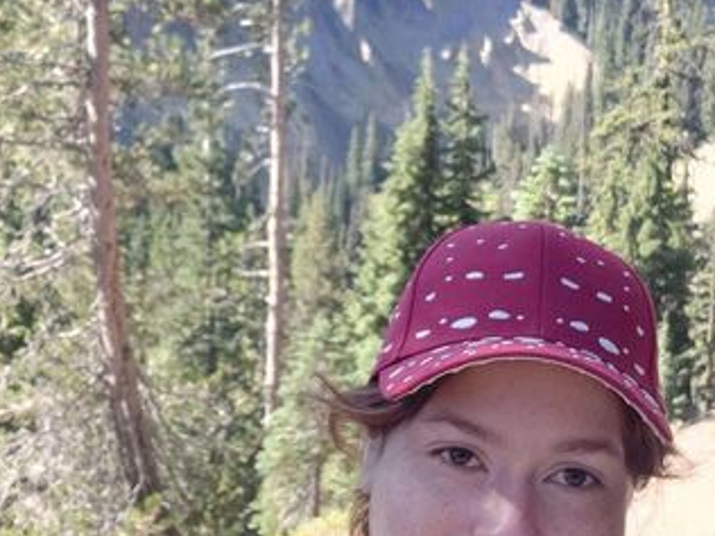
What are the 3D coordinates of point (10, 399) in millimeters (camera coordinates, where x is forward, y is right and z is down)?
(13125, -3827, 1437)

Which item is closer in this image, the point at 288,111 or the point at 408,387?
the point at 408,387

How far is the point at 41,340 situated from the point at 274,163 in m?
5.89

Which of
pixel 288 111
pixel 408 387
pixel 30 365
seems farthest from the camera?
pixel 288 111

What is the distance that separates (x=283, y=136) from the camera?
708 inches

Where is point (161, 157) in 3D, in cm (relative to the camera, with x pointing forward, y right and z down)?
(1323, -223, -130)

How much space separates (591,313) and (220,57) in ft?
37.7

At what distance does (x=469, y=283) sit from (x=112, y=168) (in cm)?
1054

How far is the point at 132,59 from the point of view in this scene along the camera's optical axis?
1186cm

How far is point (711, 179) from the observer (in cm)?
7520

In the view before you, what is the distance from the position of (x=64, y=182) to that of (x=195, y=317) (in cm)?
1693

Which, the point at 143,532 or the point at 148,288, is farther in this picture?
the point at 148,288

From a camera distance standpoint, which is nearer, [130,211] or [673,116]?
[130,211]

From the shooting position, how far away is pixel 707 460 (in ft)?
36.1

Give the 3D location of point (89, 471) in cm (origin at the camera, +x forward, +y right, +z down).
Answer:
(1252, -282, 215)

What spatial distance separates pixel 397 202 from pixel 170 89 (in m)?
11.6

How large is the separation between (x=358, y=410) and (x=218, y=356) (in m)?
31.2

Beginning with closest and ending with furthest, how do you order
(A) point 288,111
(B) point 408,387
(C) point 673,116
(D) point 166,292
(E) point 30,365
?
1. (B) point 408,387
2. (E) point 30,365
3. (A) point 288,111
4. (D) point 166,292
5. (C) point 673,116

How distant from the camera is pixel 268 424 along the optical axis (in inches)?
775

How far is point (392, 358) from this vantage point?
201cm

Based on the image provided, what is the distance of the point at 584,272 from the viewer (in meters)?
1.99

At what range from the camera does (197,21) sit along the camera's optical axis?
12.1 metres

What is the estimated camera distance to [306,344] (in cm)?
2905
